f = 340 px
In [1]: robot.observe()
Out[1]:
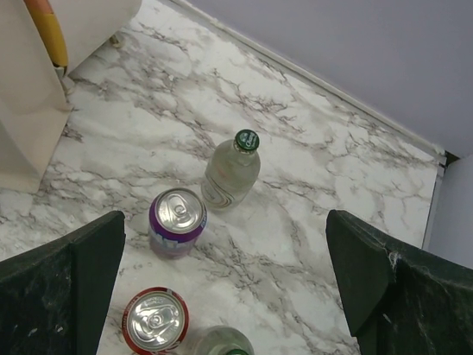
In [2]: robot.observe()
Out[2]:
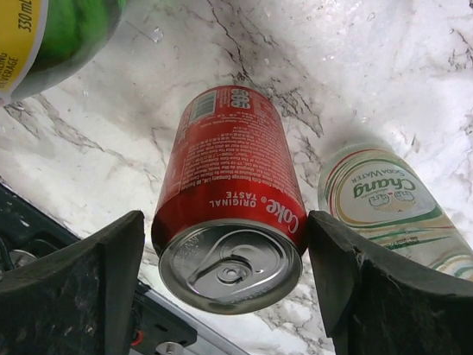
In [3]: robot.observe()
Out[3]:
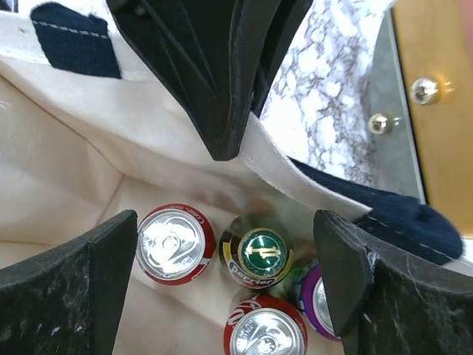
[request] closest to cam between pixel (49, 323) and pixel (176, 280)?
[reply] pixel (49, 323)
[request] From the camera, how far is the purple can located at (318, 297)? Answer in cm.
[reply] 25.4 centimetres
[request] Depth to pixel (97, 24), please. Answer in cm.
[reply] 15.1 centimetres
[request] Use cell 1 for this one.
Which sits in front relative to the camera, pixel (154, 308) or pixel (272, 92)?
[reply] pixel (154, 308)
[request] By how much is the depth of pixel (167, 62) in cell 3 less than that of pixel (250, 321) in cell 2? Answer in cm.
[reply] 21.5 centimetres
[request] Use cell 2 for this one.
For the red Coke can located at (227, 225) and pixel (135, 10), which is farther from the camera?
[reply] pixel (135, 10)
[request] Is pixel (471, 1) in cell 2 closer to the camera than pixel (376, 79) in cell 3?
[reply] yes
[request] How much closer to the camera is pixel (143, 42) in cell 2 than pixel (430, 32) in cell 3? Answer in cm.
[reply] 7.3 centimetres
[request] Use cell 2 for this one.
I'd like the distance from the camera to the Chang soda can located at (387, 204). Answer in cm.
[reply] 17.3 centimetres
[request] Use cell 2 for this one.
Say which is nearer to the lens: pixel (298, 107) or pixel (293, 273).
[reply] pixel (293, 273)
